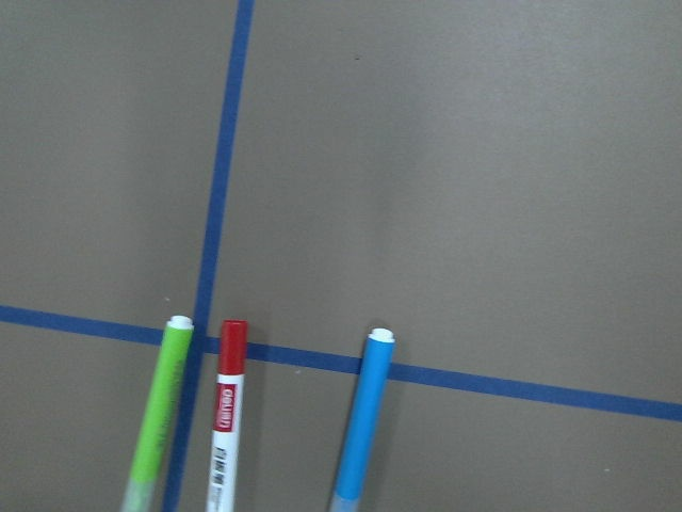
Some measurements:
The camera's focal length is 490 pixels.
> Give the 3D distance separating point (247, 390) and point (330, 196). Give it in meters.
Approx. 0.129 m
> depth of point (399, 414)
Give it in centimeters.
Approx. 29.5 cm
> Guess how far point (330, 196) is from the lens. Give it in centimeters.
Approx. 30.2 cm
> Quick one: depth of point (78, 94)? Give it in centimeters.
Approx. 31.3 cm
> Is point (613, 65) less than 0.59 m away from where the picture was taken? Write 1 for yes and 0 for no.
1
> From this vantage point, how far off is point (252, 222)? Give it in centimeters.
Approx. 30.4 cm
